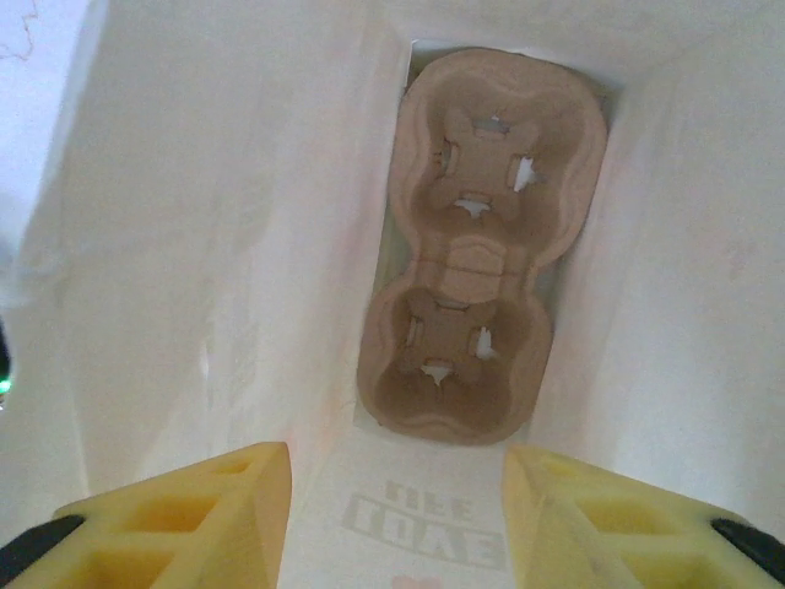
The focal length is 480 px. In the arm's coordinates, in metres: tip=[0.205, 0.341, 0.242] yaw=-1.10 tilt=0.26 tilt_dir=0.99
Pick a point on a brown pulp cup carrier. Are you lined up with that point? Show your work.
Brown pulp cup carrier: pixel (478, 244)
Going straight down, the gripper lands at: (438, 279)
Error right in the picture ≈ 0.021 m
Error up in the picture ≈ 0.020 m
Picture right, in the arm's axes = (cos(yaw), sin(yaw)) = (cos(-1.10), sin(-1.10)) = (0.454, -0.891)
Picture up, in the arm's axes = (-sin(yaw), cos(yaw)) = (0.891, 0.454)
Move = error right × picture right + error up × picture up = 0.021 × (0.454, -0.891) + 0.020 × (0.891, 0.454) = (0.027, -0.010) m
Target = tip + move = (0.205, 0.341) + (0.027, -0.010) = (0.232, 0.331) m
Distance to move = √(0.027² + (-0.010)²) = 0.029 m
Lined up (within 0.02 m)? 0.029 ≥ 0.02, so no
